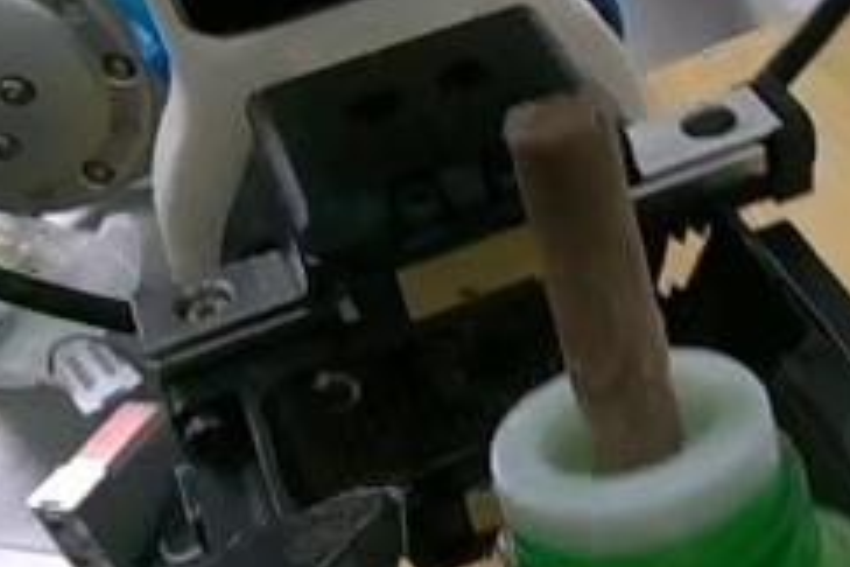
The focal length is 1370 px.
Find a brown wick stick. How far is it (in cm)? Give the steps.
Pixel: (564, 141)
Edges: (552, 98), (646, 464)
Size in the image = √((646 - 552)² + (464 - 98)²) = 378 px
True size ≈ 2.6 cm
Depth = focal length · true size / size in the image = 1370 · 2.6 / 378 = 9.4 cm
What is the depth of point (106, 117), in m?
0.231
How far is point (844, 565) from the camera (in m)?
0.103
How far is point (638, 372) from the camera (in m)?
0.096
